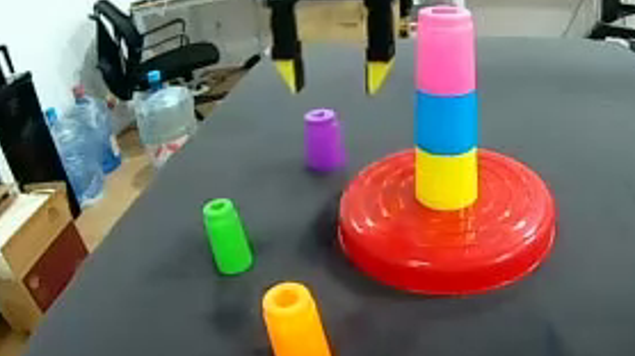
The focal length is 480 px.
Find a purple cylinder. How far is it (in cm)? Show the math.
Position in the image: (323, 126)
Edges: (323, 110), (327, 171)
Apparent size = sqrt((327 - 323)**2 + (171 - 110)**2) = 61 px
True size ~ 6.4 cm
Distance from the camera = focal length * true size / apparent size = 480 * 6.4 / 61 = 50.4 cm
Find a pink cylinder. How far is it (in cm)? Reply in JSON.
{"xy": [446, 28], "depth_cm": 28.5}
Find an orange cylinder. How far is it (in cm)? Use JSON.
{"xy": [288, 306], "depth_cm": 26.7}
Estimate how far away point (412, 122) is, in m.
0.580
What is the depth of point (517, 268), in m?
0.324
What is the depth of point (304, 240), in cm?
39.7
